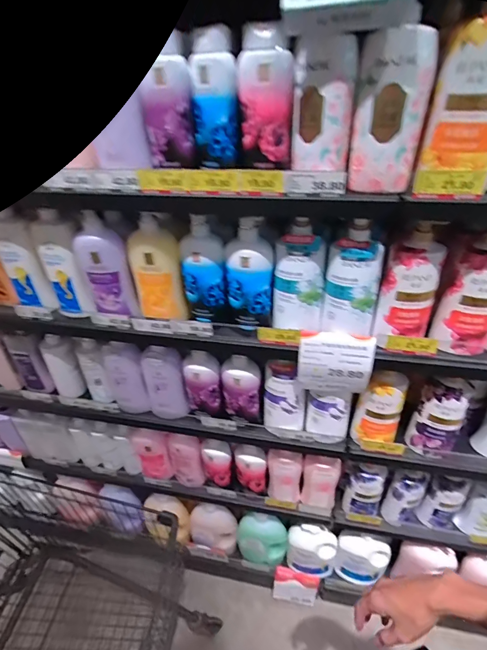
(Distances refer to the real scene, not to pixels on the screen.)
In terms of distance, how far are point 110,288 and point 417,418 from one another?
74.9 centimetres

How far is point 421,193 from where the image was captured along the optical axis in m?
0.543

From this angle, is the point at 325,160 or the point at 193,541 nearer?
the point at 325,160

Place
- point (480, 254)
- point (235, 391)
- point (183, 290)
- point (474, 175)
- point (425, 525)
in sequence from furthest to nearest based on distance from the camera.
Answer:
point (425, 525)
point (235, 391)
point (183, 290)
point (480, 254)
point (474, 175)

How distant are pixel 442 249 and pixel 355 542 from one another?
97.1 centimetres

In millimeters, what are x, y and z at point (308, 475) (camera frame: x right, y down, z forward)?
(184, 429, 1027)

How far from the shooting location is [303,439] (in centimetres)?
90.5

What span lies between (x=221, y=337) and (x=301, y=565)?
37.12 inches

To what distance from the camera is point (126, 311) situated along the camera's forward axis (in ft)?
2.643

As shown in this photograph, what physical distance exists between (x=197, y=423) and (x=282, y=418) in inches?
9.10

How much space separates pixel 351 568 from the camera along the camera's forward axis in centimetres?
119.2

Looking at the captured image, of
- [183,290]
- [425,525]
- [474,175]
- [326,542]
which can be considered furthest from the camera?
[326,542]

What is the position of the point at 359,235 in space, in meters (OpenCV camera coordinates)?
(0.200, -0.154, 0.624)

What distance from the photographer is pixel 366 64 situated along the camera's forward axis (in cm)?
49.4

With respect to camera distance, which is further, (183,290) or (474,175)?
(183,290)

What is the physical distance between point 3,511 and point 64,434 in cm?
72.3

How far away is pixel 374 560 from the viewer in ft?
3.767

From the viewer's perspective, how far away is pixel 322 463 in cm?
97.8

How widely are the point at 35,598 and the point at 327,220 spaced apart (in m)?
1.264

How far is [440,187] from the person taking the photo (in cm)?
52.9

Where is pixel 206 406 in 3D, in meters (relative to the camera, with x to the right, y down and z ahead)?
(-0.094, 0.210, 0.928)

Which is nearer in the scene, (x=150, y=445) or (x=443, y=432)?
(x=443, y=432)

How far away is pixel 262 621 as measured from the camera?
1.235 m
